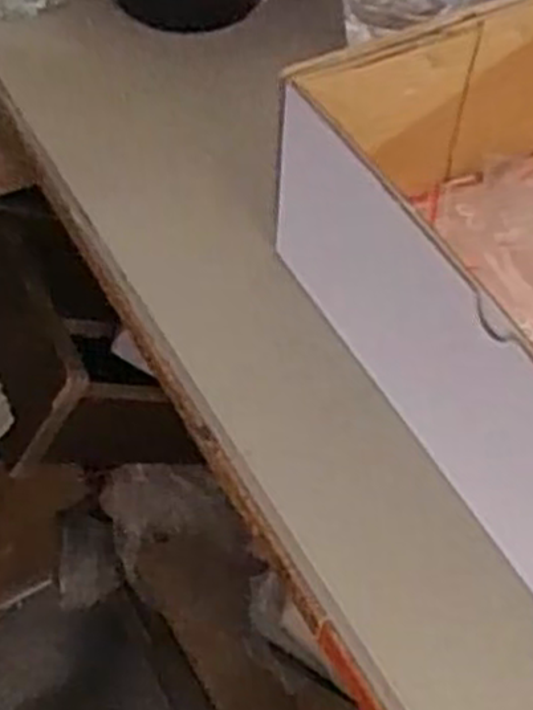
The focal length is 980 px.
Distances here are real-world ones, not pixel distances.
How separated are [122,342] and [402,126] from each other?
45.9 centimetres

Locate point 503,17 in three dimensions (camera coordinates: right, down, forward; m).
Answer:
(0.104, -0.149, 0.443)

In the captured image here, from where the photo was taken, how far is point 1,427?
876 millimetres

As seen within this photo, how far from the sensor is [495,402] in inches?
16.08

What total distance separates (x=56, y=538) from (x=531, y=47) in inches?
31.41

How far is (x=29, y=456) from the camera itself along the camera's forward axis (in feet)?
2.763

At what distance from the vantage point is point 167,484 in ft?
3.468

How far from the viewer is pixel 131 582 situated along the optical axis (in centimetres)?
108.6

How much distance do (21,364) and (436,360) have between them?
1.815ft

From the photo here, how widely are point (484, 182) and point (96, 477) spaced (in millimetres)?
667

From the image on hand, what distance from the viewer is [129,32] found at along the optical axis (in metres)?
0.591

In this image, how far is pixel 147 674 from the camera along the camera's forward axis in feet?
3.560

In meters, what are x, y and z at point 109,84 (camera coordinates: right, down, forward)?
(-0.092, -0.158, 0.579)

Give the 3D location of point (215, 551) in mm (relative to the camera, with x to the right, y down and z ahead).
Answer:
(-55, 212, 1045)

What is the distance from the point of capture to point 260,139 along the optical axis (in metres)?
0.541

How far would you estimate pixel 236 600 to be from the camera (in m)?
1.040
